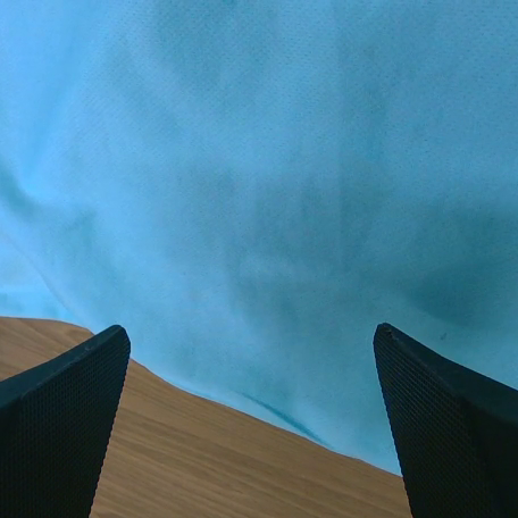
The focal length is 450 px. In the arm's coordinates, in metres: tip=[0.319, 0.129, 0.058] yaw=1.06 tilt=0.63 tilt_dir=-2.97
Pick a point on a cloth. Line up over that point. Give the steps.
Cloth: pixel (244, 182)
Spot straight below the gripper: (297, 284)
Offset right in the picture ≈ -0.022 m
Offset up in the picture ≈ 0.041 m
Picture right, in the arm's axes = (cos(yaw), sin(yaw)) = (cos(1.06), sin(1.06)) = (0.489, 0.872)
Picture up, in the arm's axes = (-sin(yaw), cos(yaw)) = (-0.872, 0.489)
Move = offset right · picture right + offset up · picture up = -0.022 · (0.489, 0.872) + 0.041 · (-0.872, 0.489) = (-0.047, 0.001) m
Target = tip + move = (0.319, 0.129) + (-0.047, 0.001) = (0.272, 0.130) m
Length of the move = √((-0.047)² + 0.001²) = 0.047 m
Lined up to begin with (within 0.02 m)? 0.047 ≥ 0.02, so no
